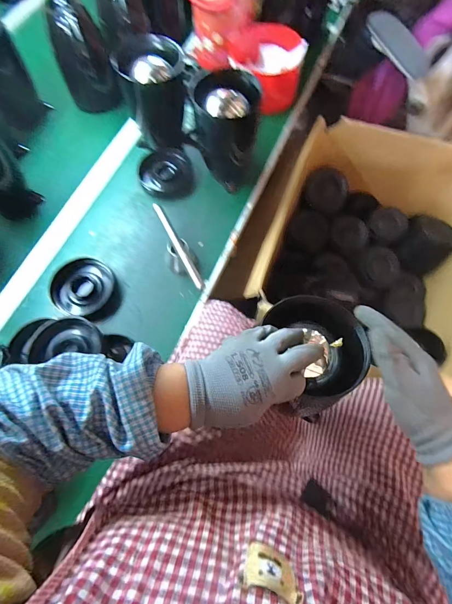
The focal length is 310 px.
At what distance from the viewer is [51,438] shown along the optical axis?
25.3cm

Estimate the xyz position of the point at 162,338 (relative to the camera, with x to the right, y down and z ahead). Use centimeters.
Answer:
(-11.7, 6.7, 56.6)

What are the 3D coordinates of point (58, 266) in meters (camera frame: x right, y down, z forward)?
(-0.332, -0.070, 0.604)

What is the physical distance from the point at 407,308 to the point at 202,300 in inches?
24.29

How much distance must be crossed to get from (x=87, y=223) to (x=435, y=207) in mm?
949

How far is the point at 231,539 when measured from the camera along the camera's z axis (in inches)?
10.37

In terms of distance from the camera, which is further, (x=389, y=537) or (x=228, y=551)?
(x=389, y=537)

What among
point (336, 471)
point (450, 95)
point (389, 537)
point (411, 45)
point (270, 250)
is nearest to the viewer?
point (389, 537)

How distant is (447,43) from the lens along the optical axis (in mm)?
932

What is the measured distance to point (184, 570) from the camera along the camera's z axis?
22.2 centimetres

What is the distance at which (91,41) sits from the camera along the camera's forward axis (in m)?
0.675

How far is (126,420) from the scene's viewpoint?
0.848 feet

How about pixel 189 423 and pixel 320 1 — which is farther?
pixel 320 1

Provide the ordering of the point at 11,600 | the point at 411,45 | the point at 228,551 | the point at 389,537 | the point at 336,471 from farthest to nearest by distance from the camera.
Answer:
the point at 411,45 > the point at 336,471 > the point at 389,537 > the point at 228,551 > the point at 11,600

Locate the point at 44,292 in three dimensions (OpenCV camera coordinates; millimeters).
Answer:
(-347, -17, 583)

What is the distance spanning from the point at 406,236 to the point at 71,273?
3.112 ft

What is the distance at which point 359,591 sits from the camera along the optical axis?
0.747ft

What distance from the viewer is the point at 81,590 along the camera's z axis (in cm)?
19.2

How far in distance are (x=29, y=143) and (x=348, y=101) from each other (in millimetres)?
1081

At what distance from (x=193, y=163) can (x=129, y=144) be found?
0.168 m

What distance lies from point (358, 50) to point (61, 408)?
135.9 cm

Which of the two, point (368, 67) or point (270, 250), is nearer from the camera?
point (270, 250)

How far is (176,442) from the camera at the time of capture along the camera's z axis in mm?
427
